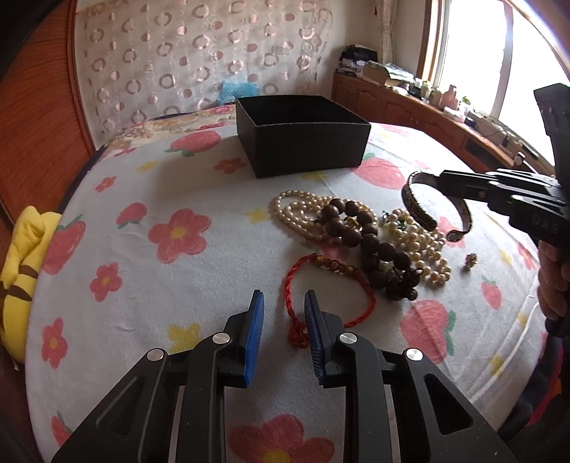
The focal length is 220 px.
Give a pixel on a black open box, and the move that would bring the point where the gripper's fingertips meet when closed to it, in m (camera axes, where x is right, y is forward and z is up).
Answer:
[303,135], offset (0.018, 0.057, 0.134)

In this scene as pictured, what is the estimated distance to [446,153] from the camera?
13.06 inches

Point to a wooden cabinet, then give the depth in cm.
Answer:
(410,107), 113.5 cm

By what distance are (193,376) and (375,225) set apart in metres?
0.171

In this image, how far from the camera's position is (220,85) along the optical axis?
1.558 m

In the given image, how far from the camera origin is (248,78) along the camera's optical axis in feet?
5.231

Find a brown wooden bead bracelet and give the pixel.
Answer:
(371,242)

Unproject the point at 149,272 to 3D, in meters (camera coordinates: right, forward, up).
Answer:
(-0.098, 0.137, -0.022)

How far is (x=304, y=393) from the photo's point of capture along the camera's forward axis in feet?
0.315

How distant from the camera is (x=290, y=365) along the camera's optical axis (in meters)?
0.106

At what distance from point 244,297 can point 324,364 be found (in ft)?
0.251

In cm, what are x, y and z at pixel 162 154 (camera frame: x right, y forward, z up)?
(-16.7, 24.9, 12.0)

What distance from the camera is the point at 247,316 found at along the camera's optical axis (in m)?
0.093

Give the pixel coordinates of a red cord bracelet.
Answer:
[296,281]

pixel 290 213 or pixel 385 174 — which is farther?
pixel 385 174

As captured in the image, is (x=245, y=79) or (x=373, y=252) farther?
(x=245, y=79)

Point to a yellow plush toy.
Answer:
[21, 256]

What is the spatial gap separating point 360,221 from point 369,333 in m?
0.086

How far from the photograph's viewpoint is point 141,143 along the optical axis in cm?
83.6

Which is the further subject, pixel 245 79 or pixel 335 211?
pixel 245 79

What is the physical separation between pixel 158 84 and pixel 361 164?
80.13 inches

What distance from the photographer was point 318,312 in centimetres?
9.2
